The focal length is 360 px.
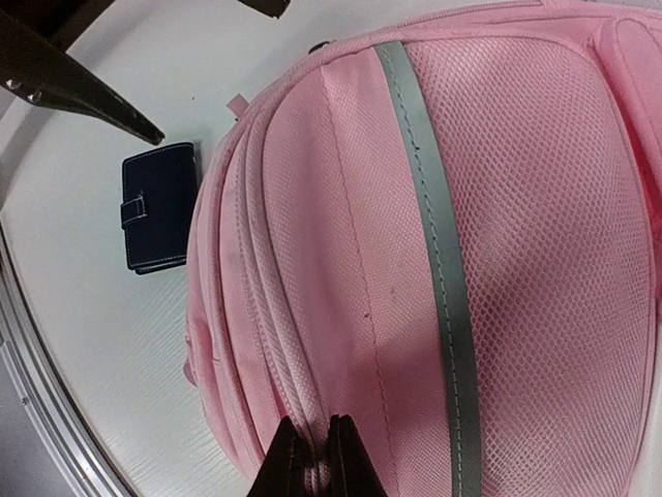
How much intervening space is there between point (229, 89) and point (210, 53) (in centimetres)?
5.9

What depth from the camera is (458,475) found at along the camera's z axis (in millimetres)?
98

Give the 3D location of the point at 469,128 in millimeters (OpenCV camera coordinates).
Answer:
(47, -39, 104)

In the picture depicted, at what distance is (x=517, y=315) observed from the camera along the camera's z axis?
0.319 ft

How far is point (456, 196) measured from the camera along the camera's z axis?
0.103 meters

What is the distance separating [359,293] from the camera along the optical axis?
10.5 centimetres

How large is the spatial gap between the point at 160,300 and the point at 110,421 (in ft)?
0.515

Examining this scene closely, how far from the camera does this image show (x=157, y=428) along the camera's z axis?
0.289 meters

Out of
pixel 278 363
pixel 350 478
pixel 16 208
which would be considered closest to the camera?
pixel 350 478

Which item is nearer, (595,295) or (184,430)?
(595,295)

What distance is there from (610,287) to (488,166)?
62 mm

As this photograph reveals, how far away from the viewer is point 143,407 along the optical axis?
11.59 inches

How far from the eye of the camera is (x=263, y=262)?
9.0cm

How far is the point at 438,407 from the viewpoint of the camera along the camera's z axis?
0.333 feet

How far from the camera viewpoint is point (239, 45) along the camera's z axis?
313 millimetres

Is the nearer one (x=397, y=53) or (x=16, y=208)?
(x=397, y=53)

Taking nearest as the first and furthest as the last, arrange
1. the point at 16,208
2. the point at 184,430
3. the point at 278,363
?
the point at 278,363
the point at 184,430
the point at 16,208

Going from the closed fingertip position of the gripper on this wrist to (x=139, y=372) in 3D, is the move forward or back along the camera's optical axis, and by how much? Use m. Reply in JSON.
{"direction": "forward", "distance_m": 0.204}

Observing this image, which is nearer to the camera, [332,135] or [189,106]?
[332,135]

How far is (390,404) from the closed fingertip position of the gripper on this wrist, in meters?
0.022

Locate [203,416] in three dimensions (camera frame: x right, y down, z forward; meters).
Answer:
(-0.107, 0.149, 0.282)

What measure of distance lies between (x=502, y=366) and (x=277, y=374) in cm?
6.8

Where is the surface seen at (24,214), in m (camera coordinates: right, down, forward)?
(-0.399, -0.046, 0.358)

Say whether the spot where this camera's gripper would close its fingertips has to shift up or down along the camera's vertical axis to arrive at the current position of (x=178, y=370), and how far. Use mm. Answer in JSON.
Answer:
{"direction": "down", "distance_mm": 57}

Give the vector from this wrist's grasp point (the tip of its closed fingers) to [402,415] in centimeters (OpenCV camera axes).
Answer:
(2.3, 0.2, 1.0)

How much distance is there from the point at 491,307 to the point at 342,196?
0.186ft

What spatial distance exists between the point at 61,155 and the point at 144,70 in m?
0.150
